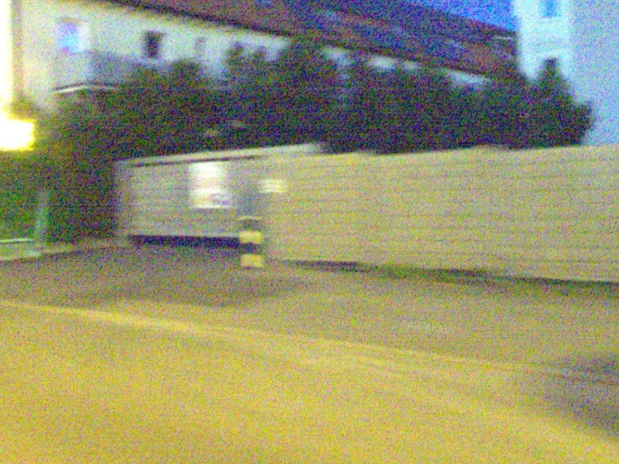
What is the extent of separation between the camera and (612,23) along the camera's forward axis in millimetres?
46767

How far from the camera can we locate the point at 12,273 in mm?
14756

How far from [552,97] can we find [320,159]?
28.5 meters

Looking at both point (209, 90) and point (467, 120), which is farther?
point (467, 120)

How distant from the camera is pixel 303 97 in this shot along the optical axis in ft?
89.4

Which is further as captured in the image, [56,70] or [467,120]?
[467,120]

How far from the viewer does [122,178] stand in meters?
22.0

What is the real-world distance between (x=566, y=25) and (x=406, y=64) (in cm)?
1546

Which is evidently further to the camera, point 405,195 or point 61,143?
point 61,143

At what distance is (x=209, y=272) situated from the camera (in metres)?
13.0

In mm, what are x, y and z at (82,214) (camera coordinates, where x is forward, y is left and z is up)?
(21621, 6105, 460)

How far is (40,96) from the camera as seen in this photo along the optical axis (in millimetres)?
22216

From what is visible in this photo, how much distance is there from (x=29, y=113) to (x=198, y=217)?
5023 mm

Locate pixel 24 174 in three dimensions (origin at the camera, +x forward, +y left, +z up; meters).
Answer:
(20.12, 7.15, 1.42)

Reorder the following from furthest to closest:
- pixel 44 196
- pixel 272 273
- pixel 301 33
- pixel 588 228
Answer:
pixel 301 33 → pixel 44 196 → pixel 272 273 → pixel 588 228

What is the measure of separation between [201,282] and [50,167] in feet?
33.9

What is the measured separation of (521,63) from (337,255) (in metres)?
34.1

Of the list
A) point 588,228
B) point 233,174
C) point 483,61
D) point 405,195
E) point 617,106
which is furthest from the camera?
point 617,106

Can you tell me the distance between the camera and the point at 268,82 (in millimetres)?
25764

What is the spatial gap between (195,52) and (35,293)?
17.1m

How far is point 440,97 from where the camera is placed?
110 feet

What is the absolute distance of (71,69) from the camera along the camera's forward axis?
75.5 feet

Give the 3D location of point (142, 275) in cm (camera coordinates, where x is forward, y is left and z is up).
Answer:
(1322, 274, -69)
